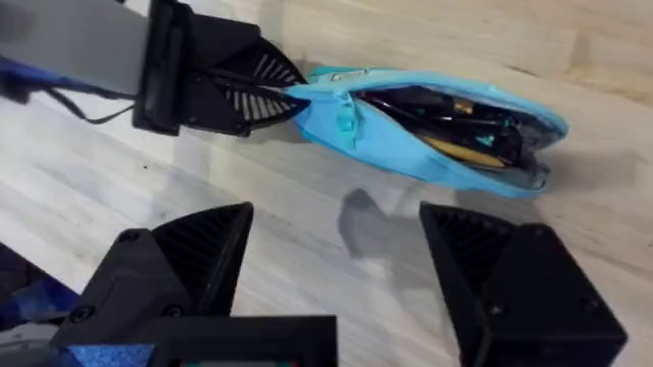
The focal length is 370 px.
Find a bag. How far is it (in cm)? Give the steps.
Pixel: (341, 122)
Opposite edges: (291, 96), (536, 150)
Apparent span = √((536 - 291)² + (150 - 96)²) = 251 px
Physical span ≈ 21.4 cm
Distance from the camera = focal length · physical span / apparent span = 370 · 21.4 / 251 = 31.5 cm
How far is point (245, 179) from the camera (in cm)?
43.6
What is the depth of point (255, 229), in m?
0.43
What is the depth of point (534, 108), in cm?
26.8
